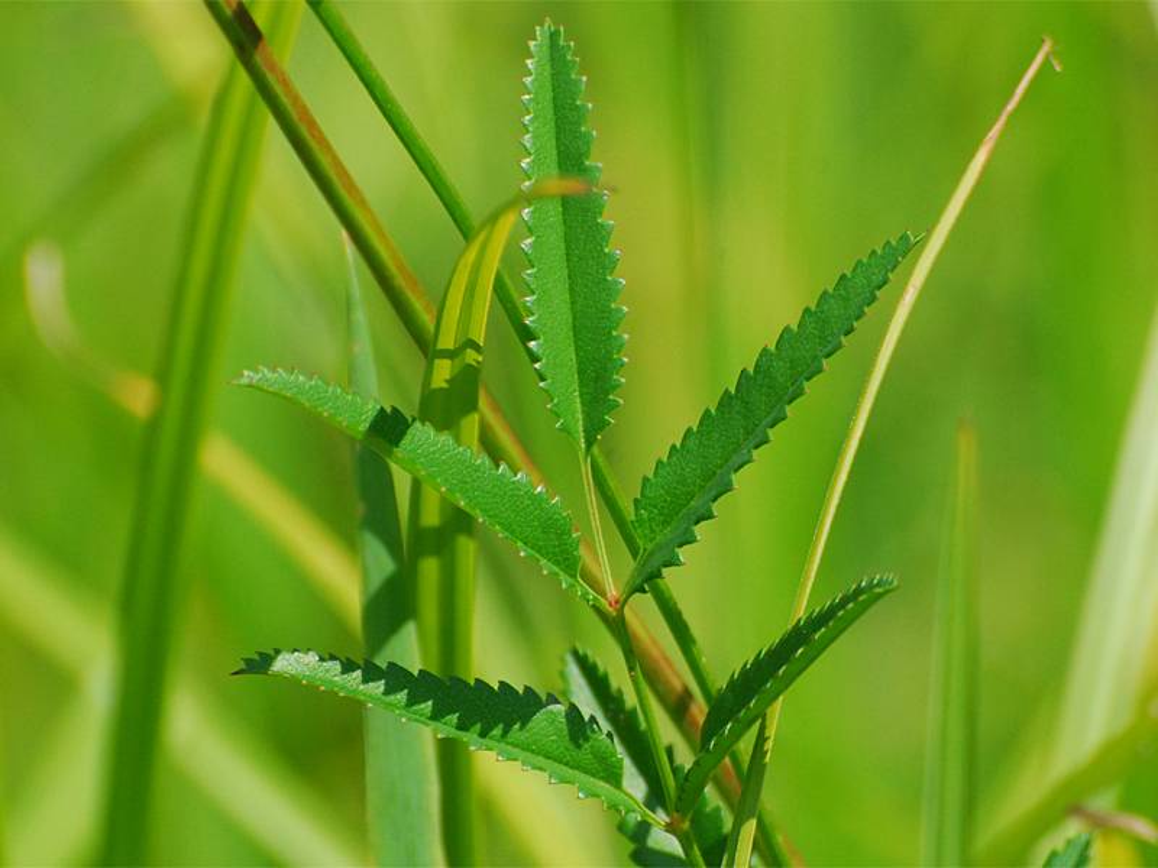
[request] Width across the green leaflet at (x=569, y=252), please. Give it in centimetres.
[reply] 0.9
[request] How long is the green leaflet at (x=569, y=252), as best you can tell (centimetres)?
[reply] 4.4
